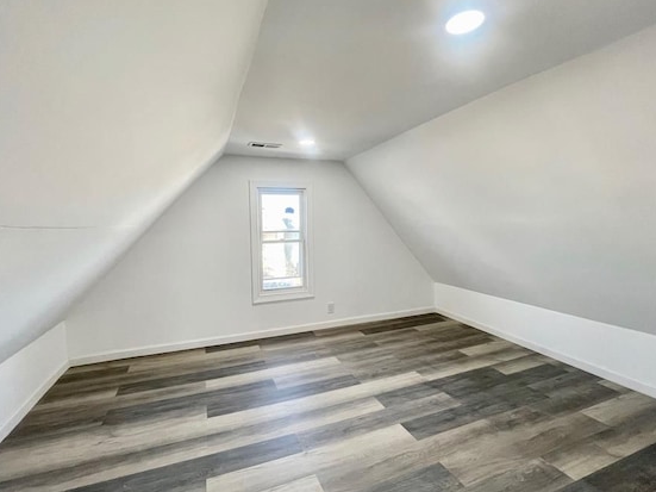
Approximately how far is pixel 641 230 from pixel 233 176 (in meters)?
3.43

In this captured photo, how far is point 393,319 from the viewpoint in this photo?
14.8 ft

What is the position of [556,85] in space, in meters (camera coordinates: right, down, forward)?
(1.19, -0.84, 1.69)

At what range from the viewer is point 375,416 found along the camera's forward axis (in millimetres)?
2324

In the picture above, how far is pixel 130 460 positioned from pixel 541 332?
3780 mm

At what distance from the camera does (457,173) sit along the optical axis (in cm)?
266

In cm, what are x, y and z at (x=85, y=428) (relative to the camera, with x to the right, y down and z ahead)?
(-173, 129, 218)

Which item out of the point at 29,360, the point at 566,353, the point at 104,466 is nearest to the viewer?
the point at 104,466

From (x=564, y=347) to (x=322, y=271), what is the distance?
264cm

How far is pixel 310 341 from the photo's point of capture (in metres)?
3.73

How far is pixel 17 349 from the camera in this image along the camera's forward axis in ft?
6.73

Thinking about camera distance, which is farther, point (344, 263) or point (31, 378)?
point (344, 263)

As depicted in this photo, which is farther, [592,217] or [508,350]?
[508,350]

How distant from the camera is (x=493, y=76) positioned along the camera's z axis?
1.76m

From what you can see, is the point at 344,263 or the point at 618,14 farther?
the point at 344,263

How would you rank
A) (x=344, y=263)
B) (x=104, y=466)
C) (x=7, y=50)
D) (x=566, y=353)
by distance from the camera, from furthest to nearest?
(x=344, y=263), (x=566, y=353), (x=104, y=466), (x=7, y=50)

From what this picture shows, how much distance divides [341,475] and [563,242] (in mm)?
2241

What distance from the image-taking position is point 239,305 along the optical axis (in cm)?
369

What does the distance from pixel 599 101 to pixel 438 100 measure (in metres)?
0.81

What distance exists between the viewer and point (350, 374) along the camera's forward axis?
2.93 meters

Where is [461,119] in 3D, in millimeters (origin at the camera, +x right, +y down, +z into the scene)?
(932, -889, 2261)

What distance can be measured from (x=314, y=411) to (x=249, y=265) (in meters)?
1.86

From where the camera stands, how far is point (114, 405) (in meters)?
2.45
